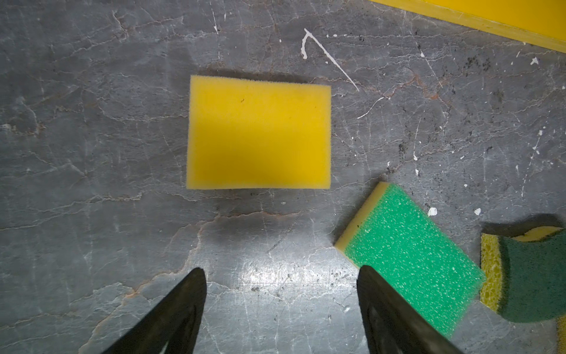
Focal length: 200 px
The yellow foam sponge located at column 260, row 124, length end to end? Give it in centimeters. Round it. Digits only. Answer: 10
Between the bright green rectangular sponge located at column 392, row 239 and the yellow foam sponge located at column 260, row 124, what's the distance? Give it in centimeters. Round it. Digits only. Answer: 13
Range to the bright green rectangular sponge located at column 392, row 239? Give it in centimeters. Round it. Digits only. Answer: 16
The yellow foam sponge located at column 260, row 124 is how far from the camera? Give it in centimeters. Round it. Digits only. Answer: 14
